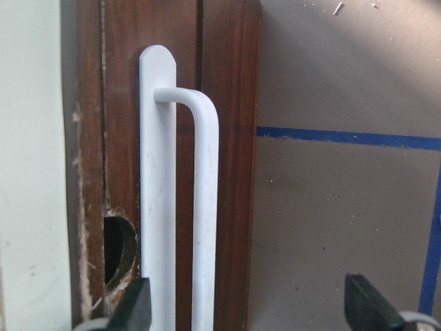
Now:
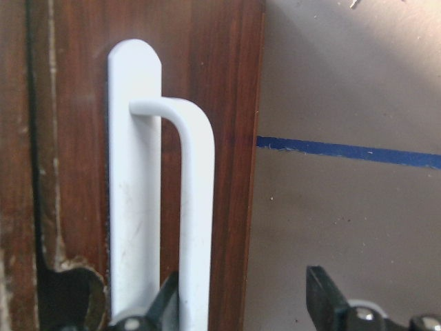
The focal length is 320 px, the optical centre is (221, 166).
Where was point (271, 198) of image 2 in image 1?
[271, 180]
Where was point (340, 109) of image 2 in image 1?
[328, 100]
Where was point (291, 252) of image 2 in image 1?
[290, 228]
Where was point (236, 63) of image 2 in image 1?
[239, 63]
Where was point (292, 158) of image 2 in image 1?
[288, 144]
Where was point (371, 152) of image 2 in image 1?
[355, 137]
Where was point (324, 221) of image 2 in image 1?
[318, 198]
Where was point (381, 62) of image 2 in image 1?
[361, 59]
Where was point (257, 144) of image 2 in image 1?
[257, 133]
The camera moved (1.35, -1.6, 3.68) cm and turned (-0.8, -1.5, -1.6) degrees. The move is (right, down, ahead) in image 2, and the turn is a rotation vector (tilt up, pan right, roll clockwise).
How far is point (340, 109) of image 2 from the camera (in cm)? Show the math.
In image 1: (328, 100)
Lens distortion: small
With the camera's turn undone = (328, 100) rotated by (0.8, 1.5, 1.6) degrees = (340, 98)
Disparity in y = 98 - 109 = -11 px
Pixels from centre = 98 - 166 = -68 px
Depth = (focal length * move down - pixels from centre * move ahead) / disparity = (320 * (-1.6) - (-68) * 3.68) / (-11) = (-512 - (-250.24)) / (-11) = -261.76 / (-11) = 23.8 cm
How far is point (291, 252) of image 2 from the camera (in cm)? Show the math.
In image 1: (290, 228)
Lens distortion: small
With the camera's turn undone = (290, 228) rotated by (0.8, 1.5, 1.6) degrees = (297, 226)
Disparity in y = 226 - 252 = -26 px
Pixels from centre = 226 - 166 = 60 px
Depth = (focal length * move down - pixels from centre * move ahead) / disparity = (320 * (-1.6) - 60 * 3.68) / (-26) = (-512 - 220.8) / (-26) = -732.8 / (-26) = 28.2 cm
